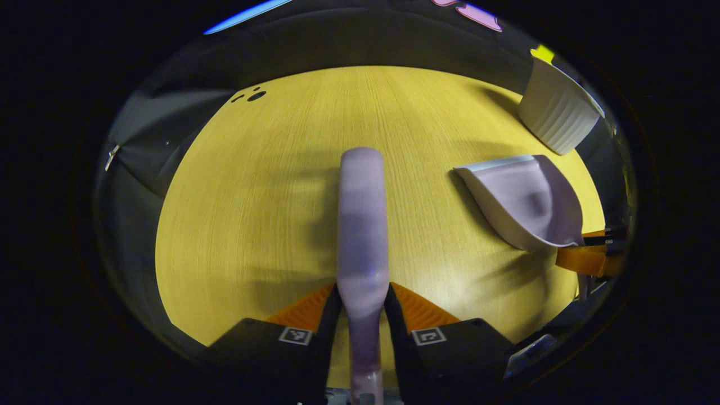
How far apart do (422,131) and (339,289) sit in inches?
9.50

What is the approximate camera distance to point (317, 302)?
0.102 metres

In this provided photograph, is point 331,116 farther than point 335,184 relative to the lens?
Yes

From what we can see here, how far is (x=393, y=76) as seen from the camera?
0.315 meters

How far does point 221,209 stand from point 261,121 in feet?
0.637

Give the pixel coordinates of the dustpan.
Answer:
[526, 202]

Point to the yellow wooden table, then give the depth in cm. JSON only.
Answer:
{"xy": [253, 214], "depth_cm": 18.1}

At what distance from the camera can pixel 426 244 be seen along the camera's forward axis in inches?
6.33

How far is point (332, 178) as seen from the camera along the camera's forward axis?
19.6 centimetres

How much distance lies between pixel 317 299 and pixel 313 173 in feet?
0.496

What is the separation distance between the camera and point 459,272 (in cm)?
14.6

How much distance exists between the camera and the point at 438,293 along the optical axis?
5.48 inches

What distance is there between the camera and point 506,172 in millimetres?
191

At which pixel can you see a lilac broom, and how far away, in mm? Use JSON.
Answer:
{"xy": [361, 225], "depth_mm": 119}

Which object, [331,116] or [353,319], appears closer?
[353,319]

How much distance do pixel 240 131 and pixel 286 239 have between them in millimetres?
258

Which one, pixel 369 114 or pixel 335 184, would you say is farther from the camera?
pixel 369 114

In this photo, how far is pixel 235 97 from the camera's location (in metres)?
0.340

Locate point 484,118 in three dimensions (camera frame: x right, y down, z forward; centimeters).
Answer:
(24.0, -19.3, 24.7)

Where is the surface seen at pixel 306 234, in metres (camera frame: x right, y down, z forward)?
(-0.053, 0.032, 0.169)
